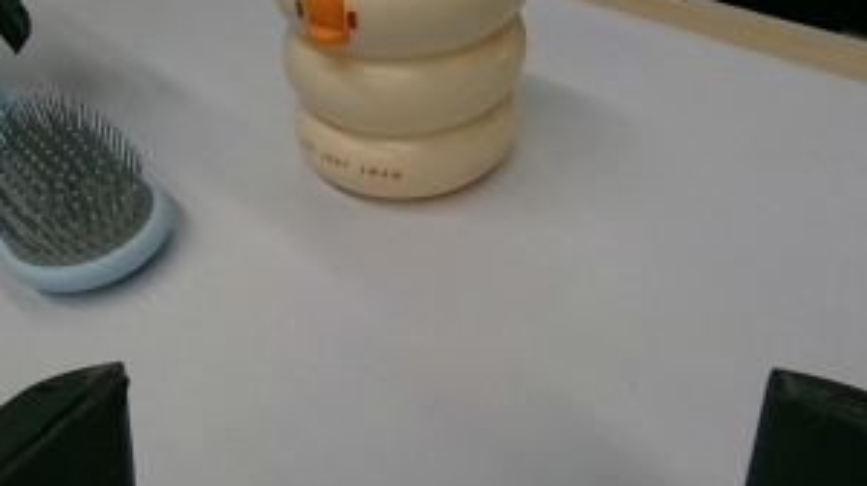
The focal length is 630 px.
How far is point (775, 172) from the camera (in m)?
0.281
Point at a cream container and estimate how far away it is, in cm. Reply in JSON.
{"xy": [403, 56], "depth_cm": 22.6}
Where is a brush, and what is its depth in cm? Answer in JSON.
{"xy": [67, 206], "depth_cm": 24.7}
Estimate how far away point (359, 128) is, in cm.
25.2
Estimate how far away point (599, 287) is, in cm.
24.3
